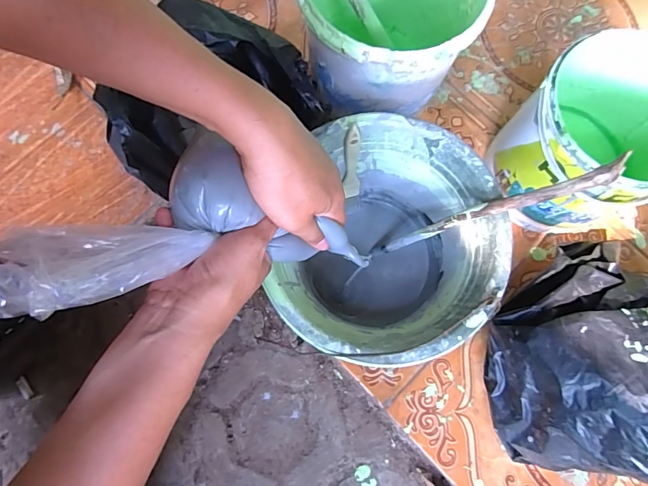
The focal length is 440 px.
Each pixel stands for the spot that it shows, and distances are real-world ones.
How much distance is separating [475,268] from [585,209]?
0.540ft

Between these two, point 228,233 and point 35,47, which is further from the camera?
point 228,233

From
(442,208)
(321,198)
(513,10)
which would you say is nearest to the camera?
(321,198)

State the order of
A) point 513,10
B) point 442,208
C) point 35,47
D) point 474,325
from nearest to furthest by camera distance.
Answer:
point 35,47, point 474,325, point 442,208, point 513,10

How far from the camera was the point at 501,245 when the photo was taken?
1.387 feet

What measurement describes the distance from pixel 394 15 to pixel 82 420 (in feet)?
2.03

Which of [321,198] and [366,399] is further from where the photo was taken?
[366,399]

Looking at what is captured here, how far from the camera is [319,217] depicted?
35.0 centimetres

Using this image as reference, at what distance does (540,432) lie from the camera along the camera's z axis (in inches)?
18.60

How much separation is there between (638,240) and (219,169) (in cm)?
59.0

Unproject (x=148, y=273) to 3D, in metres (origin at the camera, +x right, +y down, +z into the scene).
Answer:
(-0.119, 0.021, 0.295)

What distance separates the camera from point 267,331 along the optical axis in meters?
0.59

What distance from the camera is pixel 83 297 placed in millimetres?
276

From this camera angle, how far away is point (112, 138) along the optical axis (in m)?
0.53

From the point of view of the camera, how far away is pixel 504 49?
66.7 centimetres

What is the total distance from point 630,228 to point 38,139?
83.7cm

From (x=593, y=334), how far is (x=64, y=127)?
0.70 meters

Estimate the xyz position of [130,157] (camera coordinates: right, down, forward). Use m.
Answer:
(-0.211, -0.093, 0.475)

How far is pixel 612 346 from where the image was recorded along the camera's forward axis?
0.41m

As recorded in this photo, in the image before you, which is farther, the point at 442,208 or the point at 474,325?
the point at 442,208

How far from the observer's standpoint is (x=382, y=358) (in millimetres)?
398

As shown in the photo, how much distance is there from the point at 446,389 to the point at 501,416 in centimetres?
7.2

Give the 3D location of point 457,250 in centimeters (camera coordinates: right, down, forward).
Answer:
(15.2, 0.9, 49.7)
